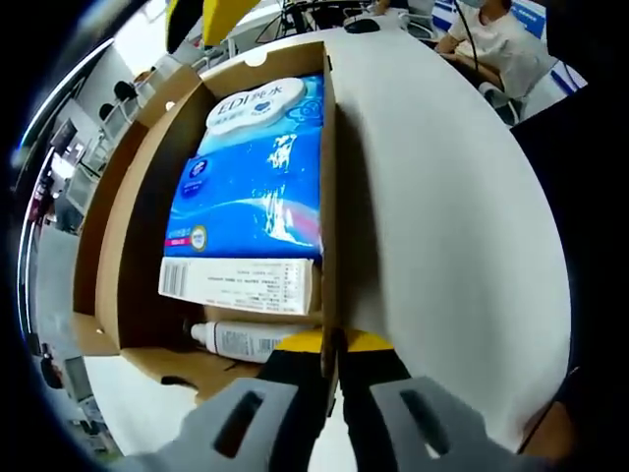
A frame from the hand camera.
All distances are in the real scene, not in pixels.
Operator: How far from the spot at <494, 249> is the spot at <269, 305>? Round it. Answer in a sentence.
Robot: It's about 19 centimeters.
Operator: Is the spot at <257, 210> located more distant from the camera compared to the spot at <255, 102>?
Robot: no
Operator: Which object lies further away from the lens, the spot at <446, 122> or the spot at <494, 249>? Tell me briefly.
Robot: Probably the spot at <446, 122>.
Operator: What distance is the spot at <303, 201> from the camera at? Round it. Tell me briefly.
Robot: About 12 centimeters.
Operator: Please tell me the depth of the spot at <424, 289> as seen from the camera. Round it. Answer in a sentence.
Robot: That's 15 centimeters.
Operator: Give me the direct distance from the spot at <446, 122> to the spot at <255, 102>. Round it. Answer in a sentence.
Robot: My estimate is 22 centimeters.
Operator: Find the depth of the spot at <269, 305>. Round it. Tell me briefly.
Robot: Maybe 10 centimeters.
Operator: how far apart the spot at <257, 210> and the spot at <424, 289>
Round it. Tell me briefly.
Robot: Close to 13 centimeters.
